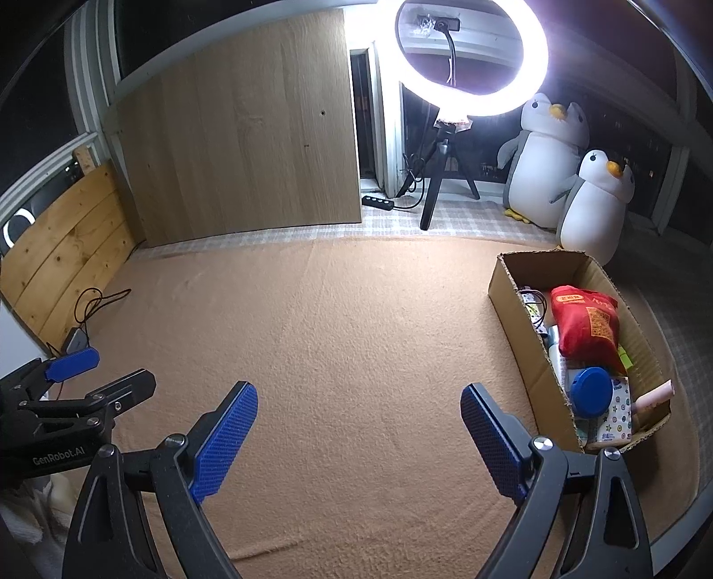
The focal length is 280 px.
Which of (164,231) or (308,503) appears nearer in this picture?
(308,503)

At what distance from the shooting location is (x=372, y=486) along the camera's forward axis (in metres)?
0.206

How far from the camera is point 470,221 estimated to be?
46.8 cm

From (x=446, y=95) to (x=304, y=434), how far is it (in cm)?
49.9

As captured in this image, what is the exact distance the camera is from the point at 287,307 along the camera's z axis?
0.358m

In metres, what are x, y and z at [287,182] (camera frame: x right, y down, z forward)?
(-0.126, -0.227, 0.449)

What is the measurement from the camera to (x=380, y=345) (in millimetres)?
305

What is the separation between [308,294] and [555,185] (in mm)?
451

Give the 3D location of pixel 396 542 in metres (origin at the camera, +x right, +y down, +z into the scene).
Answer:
(0.033, 0.198, 0.167)

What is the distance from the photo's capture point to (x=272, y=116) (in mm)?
371

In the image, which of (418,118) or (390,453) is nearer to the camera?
(390,453)

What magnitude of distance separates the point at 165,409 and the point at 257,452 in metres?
0.143

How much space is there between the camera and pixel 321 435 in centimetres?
24.2

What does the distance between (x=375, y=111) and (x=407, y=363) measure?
1.468ft

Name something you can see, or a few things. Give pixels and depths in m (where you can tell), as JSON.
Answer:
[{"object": "red bag", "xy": [586, 325], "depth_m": 0.199}, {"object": "wooden panel", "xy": [240, 133], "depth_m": 0.390}, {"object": "ring light", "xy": [472, 58]}, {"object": "pink tube", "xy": [655, 396]}, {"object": "cardboard box", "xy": [517, 289]}, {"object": "blue-lidded jar", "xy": [590, 392]}]

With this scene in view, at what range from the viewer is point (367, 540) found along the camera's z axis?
0.170 m

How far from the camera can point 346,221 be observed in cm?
48.6

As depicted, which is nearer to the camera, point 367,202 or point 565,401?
point 565,401
